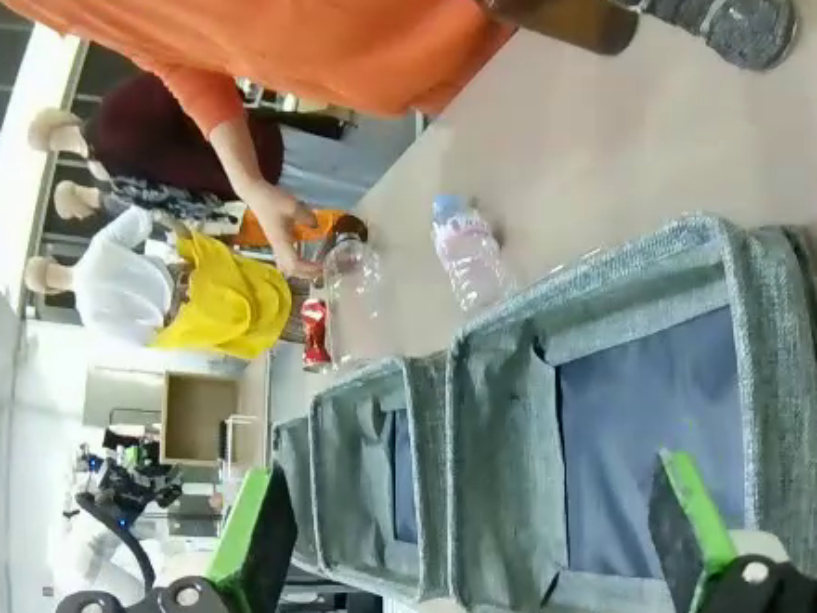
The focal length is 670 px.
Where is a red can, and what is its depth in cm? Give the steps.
Location: (316, 357)
Opposite edges: (315, 297), (317, 368)
Span in the image = √((317 - 315)² + (368 - 297)²) = 71 px
Physical span ≈ 12.3 cm
Distance from the camera = focal length · physical span / span in the image = 670 · 12.3 / 71 = 116.1 cm
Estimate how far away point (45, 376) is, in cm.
522.9
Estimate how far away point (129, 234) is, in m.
2.610
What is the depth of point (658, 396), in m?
0.417
